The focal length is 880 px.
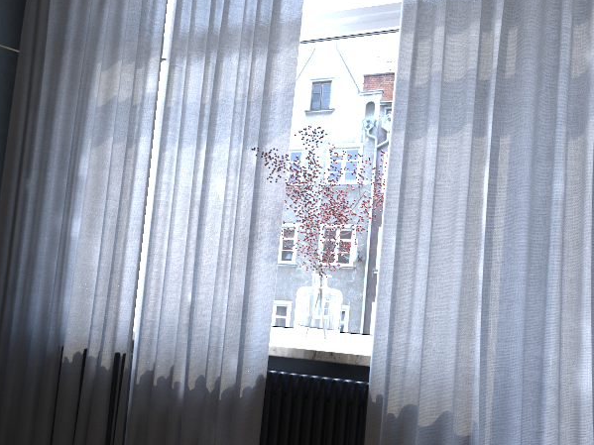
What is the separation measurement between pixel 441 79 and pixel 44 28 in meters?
2.18

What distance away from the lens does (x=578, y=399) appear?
254cm

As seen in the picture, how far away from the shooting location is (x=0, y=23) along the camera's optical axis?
442 centimetres

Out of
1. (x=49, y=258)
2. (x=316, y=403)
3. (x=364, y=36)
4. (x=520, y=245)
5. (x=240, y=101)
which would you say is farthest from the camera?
(x=49, y=258)

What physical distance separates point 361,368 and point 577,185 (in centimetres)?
105

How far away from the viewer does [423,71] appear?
3.00m

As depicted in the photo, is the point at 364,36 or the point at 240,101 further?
the point at 364,36

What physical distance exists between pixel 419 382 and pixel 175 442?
1.07 metres

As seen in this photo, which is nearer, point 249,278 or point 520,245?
point 520,245

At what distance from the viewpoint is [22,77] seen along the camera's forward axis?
425 cm

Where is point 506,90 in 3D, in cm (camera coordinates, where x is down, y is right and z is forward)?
(-42, 67, 282)

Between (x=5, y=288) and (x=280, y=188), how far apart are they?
1.55m

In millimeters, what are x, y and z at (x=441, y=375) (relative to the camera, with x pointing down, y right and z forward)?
(493, 467, 2817)

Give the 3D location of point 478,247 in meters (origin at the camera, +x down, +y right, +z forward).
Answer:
(0.08, 0.58, 2.79)

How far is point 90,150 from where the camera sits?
390cm

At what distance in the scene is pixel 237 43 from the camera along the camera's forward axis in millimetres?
3547

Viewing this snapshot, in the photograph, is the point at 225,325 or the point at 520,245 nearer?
the point at 520,245

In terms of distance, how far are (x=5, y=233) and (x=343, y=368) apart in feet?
6.10

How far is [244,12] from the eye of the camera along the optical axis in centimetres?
348

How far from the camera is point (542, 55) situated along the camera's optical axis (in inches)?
109

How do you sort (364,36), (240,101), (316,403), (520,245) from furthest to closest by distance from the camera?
(364,36) → (240,101) → (316,403) → (520,245)

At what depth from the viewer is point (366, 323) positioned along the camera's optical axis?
3458mm

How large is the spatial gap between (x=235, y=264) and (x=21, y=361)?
4.33 feet
